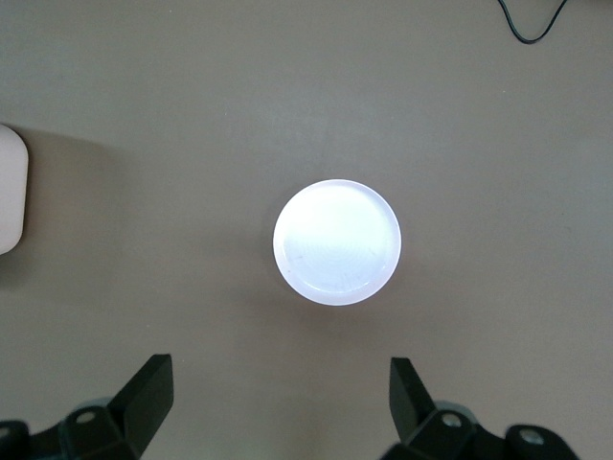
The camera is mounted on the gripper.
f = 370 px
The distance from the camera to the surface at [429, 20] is 0.513m.
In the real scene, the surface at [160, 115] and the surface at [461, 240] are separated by 0.480m, point to point.
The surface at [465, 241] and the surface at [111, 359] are 0.582m apart.
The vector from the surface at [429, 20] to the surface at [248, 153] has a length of 0.315m.
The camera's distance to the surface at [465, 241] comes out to 0.547m.
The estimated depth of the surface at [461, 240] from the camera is 0.547m.
